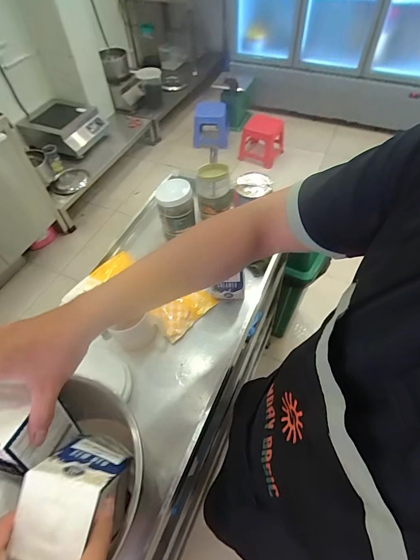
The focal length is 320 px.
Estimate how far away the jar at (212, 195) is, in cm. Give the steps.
Edge pixels: (214, 163), (214, 215)
True size ≈ 14.0 cm
Size in pixels = 215 − 163 = 52 px
Depth = focal length × true size ÷ size in pixels = 320 × 14.0 ÷ 52 = 86.2 cm
